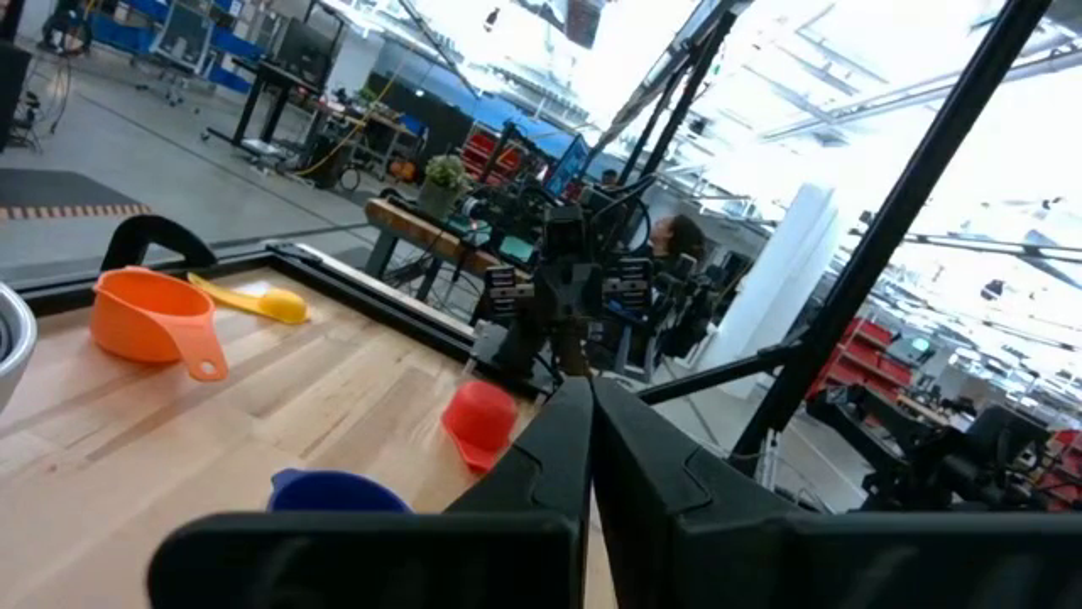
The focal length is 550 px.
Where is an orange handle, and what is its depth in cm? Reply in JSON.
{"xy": [193, 335], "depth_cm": 41.2}
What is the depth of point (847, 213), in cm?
453.6
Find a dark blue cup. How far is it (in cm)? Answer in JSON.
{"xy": [325, 489], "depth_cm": 30.4}
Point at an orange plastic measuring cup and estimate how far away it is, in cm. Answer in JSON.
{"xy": [153, 315], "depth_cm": 40.4}
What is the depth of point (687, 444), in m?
0.076
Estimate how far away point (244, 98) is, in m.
5.538
